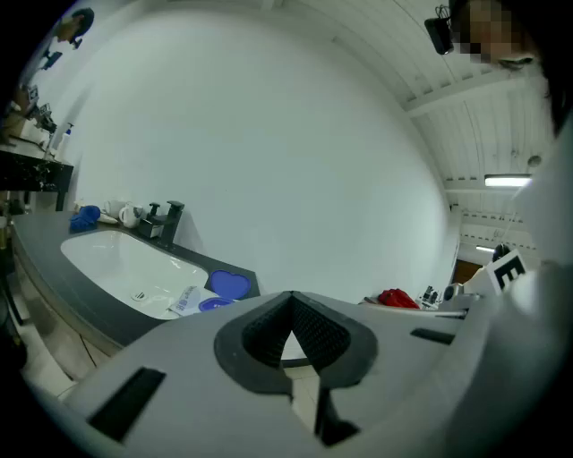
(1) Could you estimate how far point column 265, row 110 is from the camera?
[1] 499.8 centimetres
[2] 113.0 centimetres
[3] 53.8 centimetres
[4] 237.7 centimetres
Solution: [3] 53.8 centimetres
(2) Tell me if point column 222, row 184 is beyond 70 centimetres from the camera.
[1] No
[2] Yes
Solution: [1] No
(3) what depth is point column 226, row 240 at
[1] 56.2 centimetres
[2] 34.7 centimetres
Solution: [1] 56.2 centimetres
